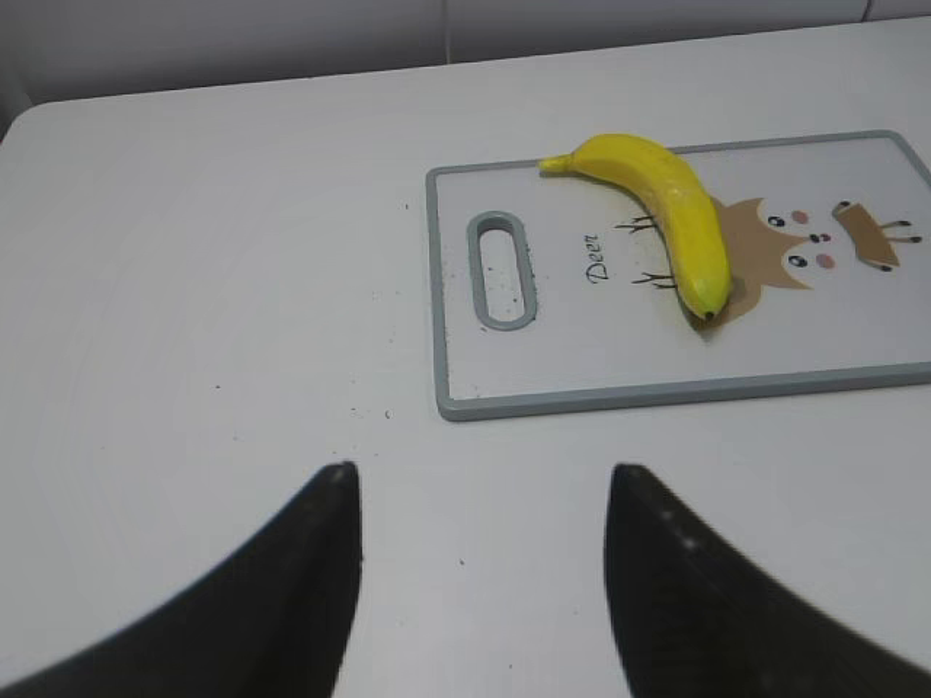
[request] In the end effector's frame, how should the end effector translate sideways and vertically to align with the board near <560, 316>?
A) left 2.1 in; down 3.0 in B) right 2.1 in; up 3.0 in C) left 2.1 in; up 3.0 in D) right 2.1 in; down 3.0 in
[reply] D
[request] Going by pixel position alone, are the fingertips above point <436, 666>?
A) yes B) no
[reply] A
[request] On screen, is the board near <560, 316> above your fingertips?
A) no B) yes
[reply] B
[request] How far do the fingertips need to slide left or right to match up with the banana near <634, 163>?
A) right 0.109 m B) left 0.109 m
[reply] A
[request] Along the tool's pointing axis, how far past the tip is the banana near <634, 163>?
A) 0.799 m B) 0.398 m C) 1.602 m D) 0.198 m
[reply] B
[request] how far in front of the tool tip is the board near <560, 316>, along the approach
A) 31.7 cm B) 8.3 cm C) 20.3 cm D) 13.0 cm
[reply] A
